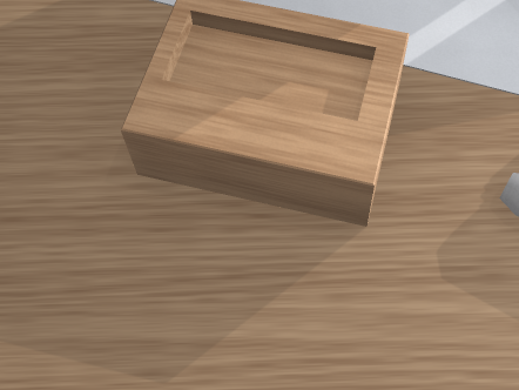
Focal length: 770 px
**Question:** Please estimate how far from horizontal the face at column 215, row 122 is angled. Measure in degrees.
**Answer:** 0

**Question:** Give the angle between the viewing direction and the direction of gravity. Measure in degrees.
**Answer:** 27

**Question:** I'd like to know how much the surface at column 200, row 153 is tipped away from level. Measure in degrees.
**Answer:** 89

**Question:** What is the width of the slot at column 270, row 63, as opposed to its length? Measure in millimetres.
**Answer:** 30

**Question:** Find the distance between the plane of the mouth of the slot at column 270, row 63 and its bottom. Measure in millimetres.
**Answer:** 8

